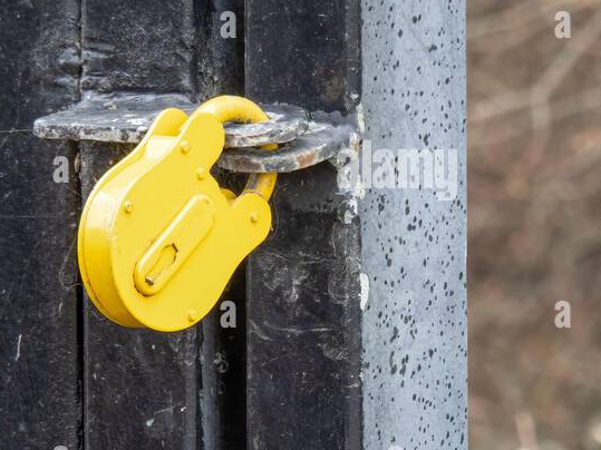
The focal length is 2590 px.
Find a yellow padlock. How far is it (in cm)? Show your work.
Position in the image: (173, 219)
Edges: (120, 324), (236, 96)
Apparent size = √((236 - 120)² + (324 - 96)²) = 256 px
Actual size ≈ 10.4 cm
Depth = focal length × actual size / apparent size = 2590 × 10.4 / 256 = 105.2 cm
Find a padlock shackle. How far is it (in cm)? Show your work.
Position in the image: (241, 117)
Edges: (223, 96), (270, 201)
Apparent size = √((270 - 223)² + (201 - 96)²) = 115 px
Actual size ≈ 4.8 cm
Depth = focal length × actual size / apparent size = 2590 × 4.8 / 115 = 108.1 cm
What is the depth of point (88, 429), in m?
1.112
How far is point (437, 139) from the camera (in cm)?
114.1
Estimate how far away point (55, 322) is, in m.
1.119
